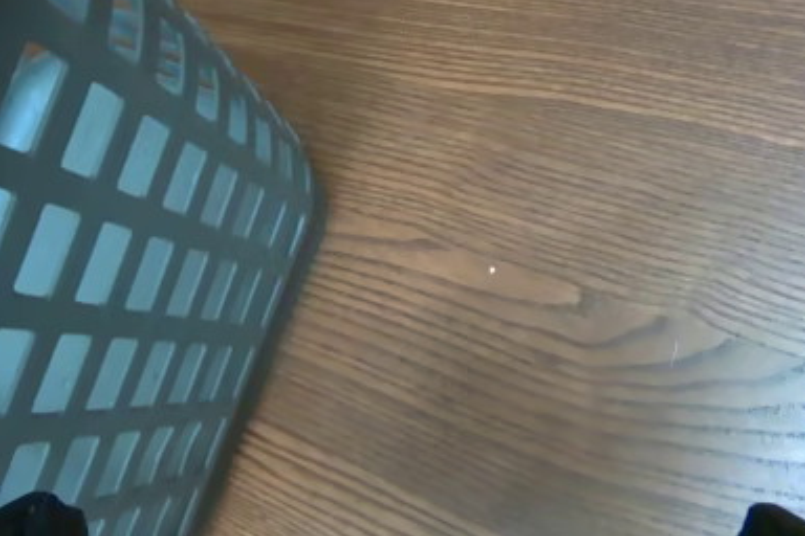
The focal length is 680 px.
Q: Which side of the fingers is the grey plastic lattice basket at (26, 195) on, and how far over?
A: 9.7 cm left
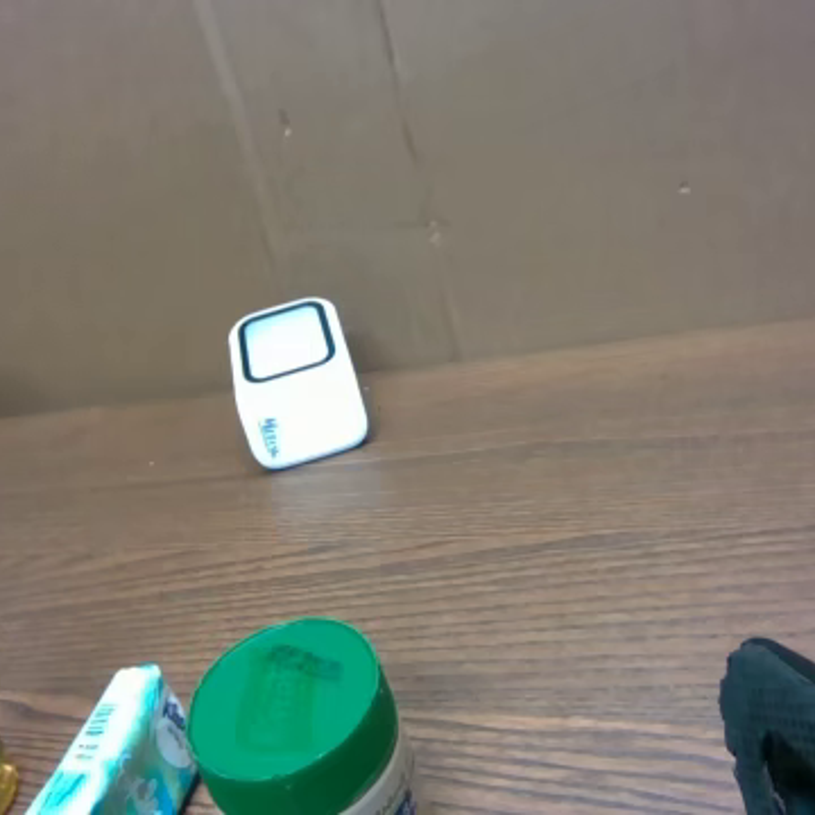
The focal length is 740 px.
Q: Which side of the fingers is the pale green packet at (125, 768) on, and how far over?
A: 9.4 cm left
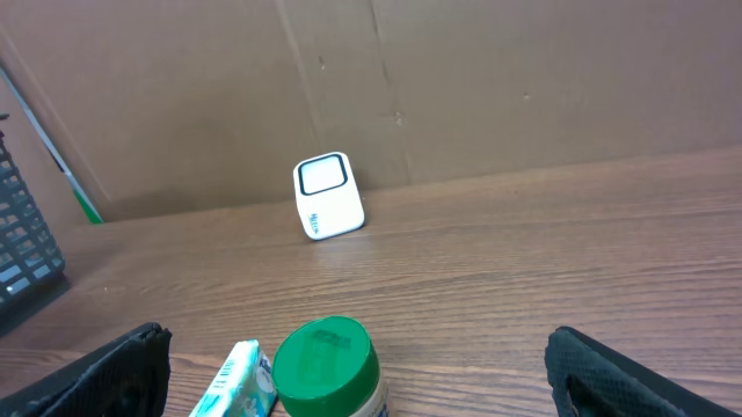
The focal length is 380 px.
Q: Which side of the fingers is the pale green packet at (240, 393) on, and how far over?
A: 9.4 cm left
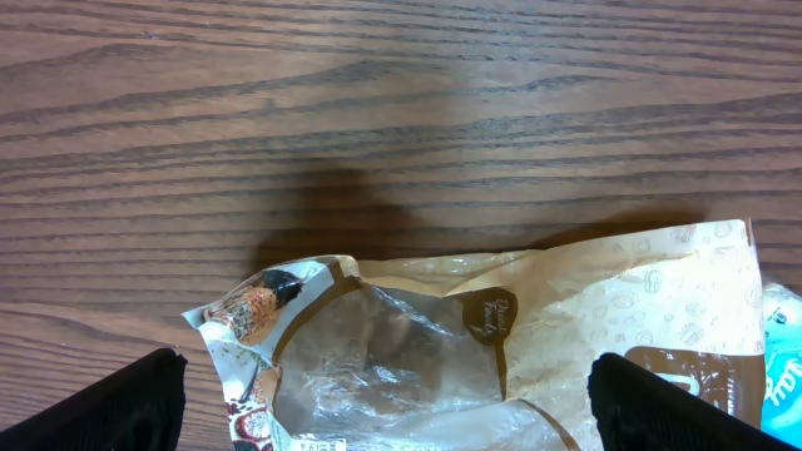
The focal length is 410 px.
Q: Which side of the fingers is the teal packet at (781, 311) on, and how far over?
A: 13.3 cm right
